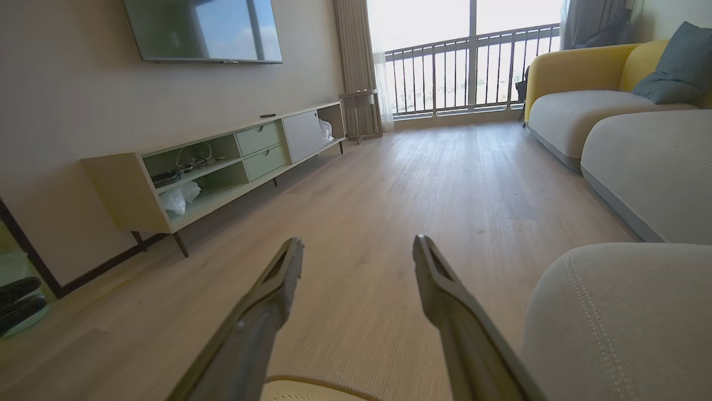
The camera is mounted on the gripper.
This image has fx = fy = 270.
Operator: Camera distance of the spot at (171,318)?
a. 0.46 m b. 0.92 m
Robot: b.
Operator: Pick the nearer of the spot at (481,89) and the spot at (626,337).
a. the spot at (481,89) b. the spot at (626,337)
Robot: b.
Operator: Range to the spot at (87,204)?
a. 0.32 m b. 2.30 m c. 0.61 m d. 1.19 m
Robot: d.
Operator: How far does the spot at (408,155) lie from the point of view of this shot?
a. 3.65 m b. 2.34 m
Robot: b.
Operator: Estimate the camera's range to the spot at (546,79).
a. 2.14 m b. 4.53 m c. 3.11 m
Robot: a.
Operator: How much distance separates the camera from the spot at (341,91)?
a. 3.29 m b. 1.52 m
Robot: a.
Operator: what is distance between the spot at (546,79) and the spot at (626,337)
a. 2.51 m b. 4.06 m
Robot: a.
